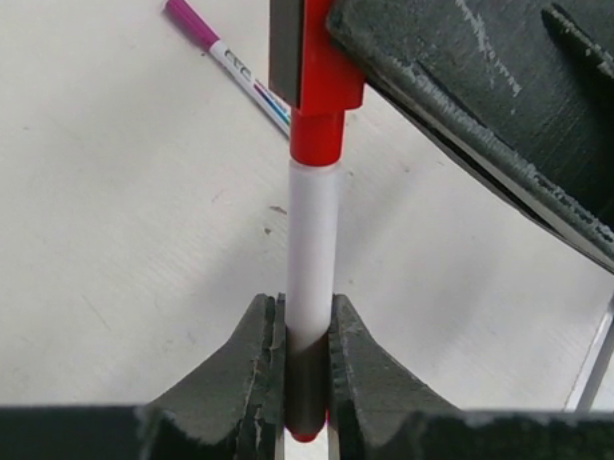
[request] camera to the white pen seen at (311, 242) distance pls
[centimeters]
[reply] The white pen seen at (311, 242) sits about 10.2 cm away.
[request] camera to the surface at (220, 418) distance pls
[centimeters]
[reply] The surface at (220, 418) sits about 7.2 cm away.
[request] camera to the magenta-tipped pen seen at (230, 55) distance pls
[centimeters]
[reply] The magenta-tipped pen seen at (230, 55) sits about 36.4 cm away.
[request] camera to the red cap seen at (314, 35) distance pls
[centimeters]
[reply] The red cap seen at (314, 35) sits about 8.2 cm away.
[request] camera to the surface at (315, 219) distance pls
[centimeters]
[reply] The surface at (315, 219) sits about 10.0 cm away.
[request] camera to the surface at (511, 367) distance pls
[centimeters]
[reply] The surface at (511, 367) sits about 38.2 cm away.
